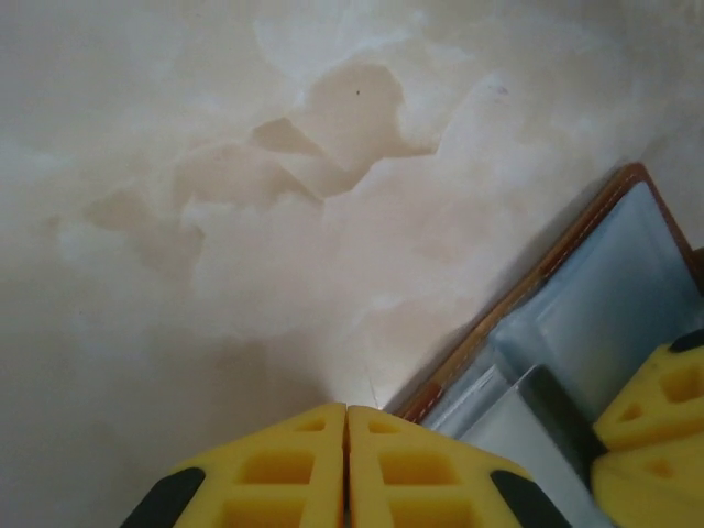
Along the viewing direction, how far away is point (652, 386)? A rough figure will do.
4in.
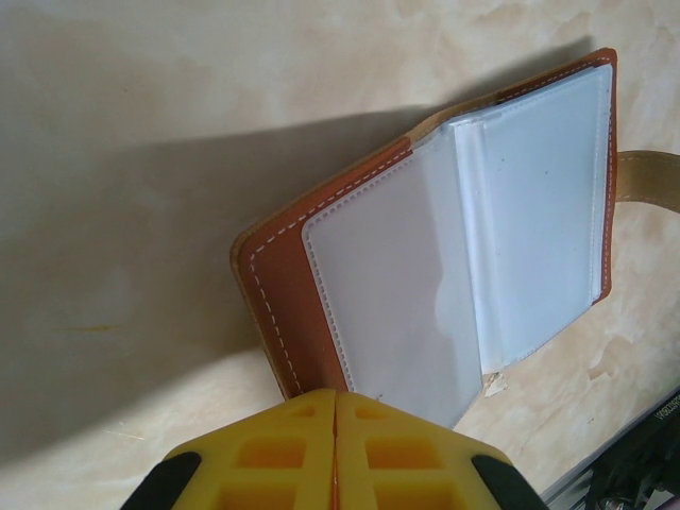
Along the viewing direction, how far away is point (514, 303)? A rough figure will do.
6in.
